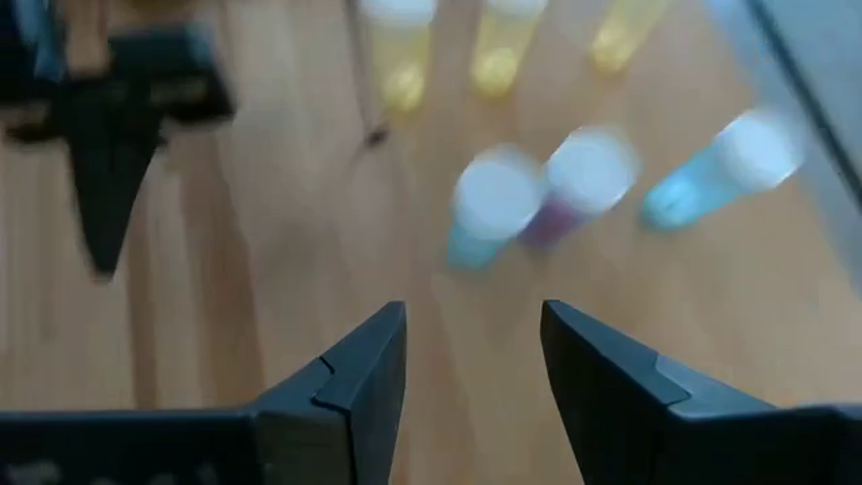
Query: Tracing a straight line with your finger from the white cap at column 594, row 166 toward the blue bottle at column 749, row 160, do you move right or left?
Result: right
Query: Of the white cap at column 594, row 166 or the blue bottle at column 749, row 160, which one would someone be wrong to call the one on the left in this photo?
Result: the blue bottle
